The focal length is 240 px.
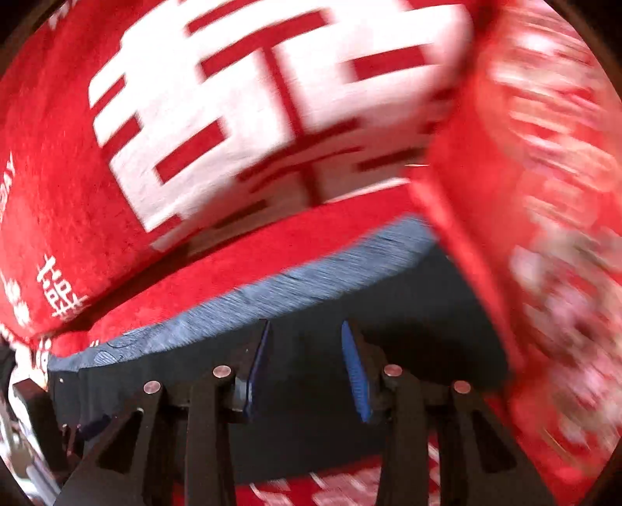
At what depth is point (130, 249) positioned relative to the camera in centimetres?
20.0

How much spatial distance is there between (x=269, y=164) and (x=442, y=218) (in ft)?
0.495

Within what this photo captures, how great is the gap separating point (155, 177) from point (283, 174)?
113 mm

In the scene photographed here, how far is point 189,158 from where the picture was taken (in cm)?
16.0

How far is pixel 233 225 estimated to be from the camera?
239 millimetres

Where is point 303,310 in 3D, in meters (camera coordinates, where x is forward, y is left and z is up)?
(0.175, 0.002, -0.034)

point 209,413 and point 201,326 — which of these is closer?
point 209,413

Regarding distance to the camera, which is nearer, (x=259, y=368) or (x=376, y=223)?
(x=259, y=368)

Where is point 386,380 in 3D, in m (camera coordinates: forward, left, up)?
(0.071, -0.027, -0.039)

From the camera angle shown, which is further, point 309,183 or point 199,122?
point 309,183

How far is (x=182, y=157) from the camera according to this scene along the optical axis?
15.9cm

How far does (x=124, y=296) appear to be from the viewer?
28.4 centimetres

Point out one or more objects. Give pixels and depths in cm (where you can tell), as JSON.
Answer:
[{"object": "red embroidered pillow", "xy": [544, 194]}, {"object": "pants", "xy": [420, 331], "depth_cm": 14.1}]

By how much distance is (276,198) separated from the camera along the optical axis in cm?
22.8

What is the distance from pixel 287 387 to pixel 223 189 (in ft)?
0.533

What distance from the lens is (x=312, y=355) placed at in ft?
0.520

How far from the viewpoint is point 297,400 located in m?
0.148

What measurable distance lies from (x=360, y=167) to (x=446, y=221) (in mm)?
95
